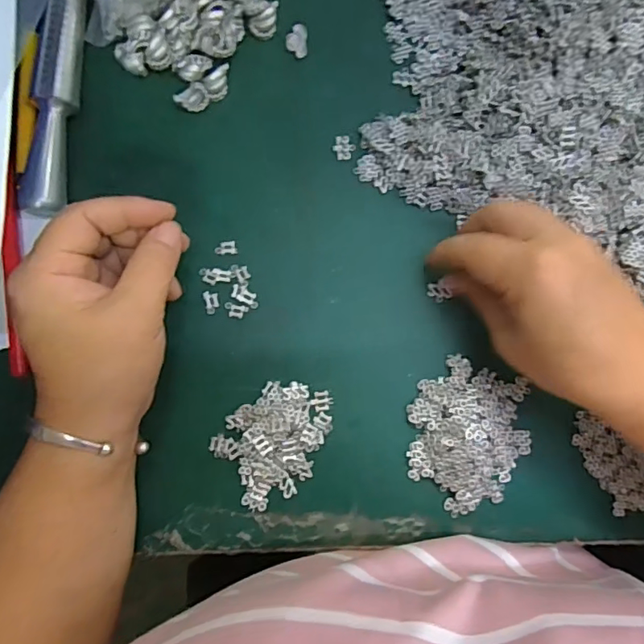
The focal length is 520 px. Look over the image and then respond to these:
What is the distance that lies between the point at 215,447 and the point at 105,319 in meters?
0.100

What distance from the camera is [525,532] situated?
0.964ft

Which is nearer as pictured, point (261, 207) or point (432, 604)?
point (432, 604)

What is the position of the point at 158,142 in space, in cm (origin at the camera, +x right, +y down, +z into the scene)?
(-9.4, -10.4, 30.9)

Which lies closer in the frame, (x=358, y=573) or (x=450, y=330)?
(x=358, y=573)

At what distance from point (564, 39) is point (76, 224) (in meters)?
0.277

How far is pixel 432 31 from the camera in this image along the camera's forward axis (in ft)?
1.036

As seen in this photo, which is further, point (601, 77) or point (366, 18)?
point (366, 18)

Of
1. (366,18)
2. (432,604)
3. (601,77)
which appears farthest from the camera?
(366,18)

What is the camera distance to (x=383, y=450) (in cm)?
29.8

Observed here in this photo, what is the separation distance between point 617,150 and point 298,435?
0.809ft

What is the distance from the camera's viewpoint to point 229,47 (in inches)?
12.04

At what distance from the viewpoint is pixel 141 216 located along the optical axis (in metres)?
0.259

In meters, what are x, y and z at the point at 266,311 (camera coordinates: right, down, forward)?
(-0.031, -0.006, 0.302)

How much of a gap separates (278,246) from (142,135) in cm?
10.0

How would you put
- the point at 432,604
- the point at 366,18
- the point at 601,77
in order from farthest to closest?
the point at 366,18, the point at 601,77, the point at 432,604

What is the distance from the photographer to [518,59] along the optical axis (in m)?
0.294

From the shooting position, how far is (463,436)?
285 mm

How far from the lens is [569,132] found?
0.292 metres

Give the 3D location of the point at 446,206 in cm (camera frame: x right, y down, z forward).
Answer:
(7.4, -6.9, 30.9)

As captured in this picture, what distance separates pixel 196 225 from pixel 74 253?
81 millimetres

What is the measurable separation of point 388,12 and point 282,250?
161mm

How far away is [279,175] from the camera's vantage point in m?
0.310
